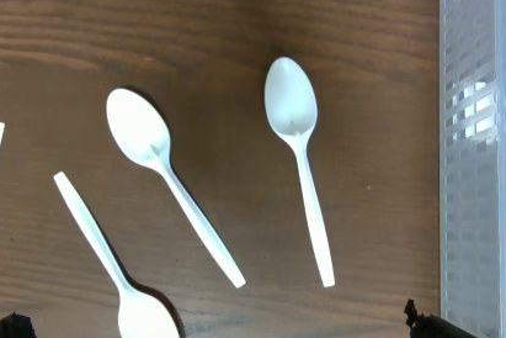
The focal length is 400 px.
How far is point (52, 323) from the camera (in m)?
0.293
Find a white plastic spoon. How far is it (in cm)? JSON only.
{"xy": [291, 101], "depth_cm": 29.4}
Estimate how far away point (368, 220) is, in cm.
29.6
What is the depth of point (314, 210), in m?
0.297
